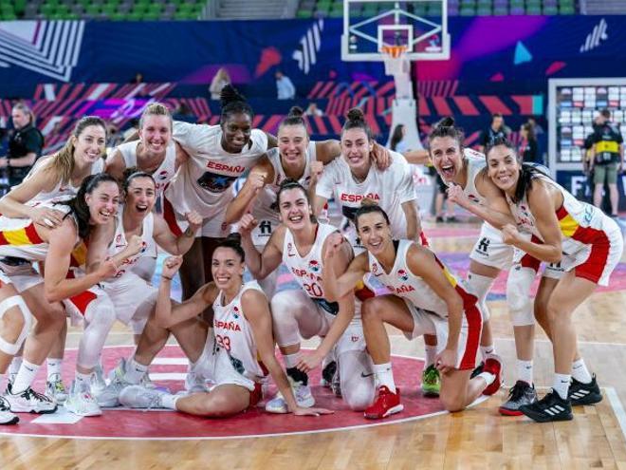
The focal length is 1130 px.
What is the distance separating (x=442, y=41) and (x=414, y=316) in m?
14.3

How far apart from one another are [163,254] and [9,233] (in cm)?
714

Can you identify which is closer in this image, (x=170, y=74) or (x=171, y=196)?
(x=171, y=196)

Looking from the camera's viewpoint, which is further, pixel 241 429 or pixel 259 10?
pixel 259 10

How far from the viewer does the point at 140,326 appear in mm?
6867

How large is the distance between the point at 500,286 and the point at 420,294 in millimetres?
4867

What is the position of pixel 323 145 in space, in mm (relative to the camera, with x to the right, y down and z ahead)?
(69, -565, 7190)

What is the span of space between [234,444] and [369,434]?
705mm

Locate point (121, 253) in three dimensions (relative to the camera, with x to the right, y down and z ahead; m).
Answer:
(-1.03, 0.10, 6.12)

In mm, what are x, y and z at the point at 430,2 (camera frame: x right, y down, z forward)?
(2407, -4777, 23354)

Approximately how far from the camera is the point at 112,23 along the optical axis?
2408 centimetres

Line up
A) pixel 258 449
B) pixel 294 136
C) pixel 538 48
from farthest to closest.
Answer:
pixel 538 48 → pixel 294 136 → pixel 258 449

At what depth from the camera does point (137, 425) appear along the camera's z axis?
19.6 feet

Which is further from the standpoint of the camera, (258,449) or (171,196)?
(171,196)

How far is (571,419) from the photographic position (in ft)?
19.9

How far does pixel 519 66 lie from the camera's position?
23320 mm

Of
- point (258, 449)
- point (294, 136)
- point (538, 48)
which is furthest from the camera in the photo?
point (538, 48)

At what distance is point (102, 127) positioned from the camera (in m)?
6.44

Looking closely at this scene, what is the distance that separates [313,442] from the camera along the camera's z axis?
5.61 meters

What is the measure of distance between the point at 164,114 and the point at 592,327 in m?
4.02

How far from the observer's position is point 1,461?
5224 millimetres

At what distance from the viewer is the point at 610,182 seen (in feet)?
62.8

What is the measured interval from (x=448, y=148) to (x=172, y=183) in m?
1.94
